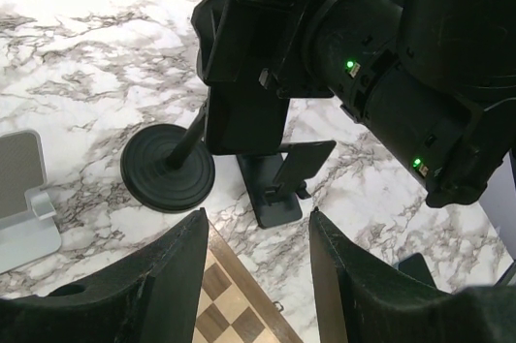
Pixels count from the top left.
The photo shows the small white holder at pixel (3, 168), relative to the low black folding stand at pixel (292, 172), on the left.
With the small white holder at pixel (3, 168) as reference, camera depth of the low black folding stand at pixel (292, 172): farther.
